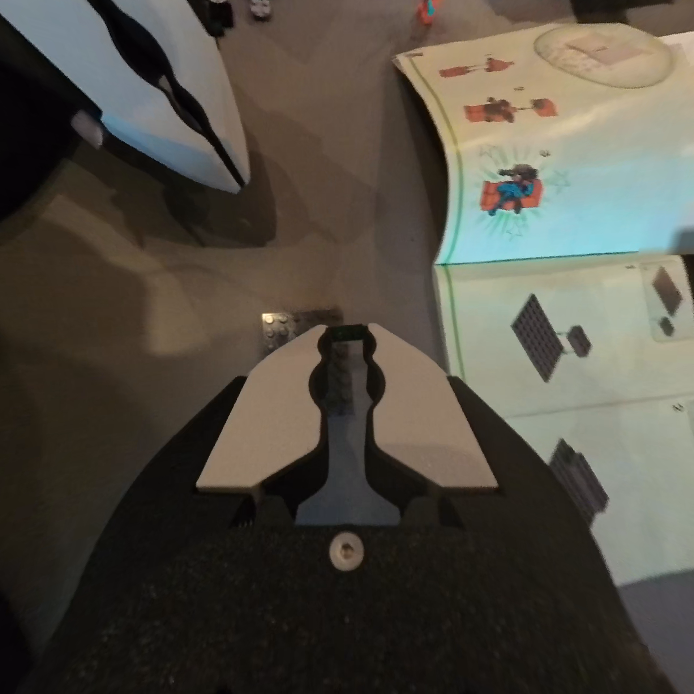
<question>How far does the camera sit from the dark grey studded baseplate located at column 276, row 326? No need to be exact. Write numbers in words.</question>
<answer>One hundred seventy-six millimetres.</answer>
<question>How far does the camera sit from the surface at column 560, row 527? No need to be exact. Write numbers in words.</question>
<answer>Fifty-six millimetres.</answer>
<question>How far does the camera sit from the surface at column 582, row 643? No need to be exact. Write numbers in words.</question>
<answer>Forty millimetres.</answer>
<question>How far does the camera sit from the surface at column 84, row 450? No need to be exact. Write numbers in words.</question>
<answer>One hundred fifty-eight millimetres.</answer>
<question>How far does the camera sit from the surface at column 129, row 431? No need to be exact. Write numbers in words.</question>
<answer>One hundred sixty-two millimetres.</answer>
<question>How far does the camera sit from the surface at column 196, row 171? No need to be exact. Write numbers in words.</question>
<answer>One hundred forty-one millimetres.</answer>
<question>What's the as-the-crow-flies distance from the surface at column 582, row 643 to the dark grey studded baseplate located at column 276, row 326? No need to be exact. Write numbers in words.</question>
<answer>One hundred sixty-five millimetres.</answer>
